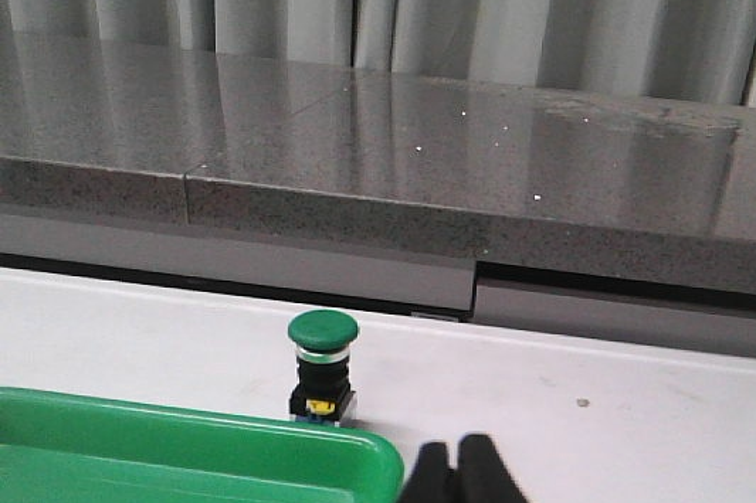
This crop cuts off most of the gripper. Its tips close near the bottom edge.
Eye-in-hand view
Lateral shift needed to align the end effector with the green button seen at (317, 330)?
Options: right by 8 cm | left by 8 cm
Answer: left by 8 cm
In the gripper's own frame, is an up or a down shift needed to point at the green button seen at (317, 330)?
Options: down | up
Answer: down
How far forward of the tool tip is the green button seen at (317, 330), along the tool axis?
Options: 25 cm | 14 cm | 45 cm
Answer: 25 cm
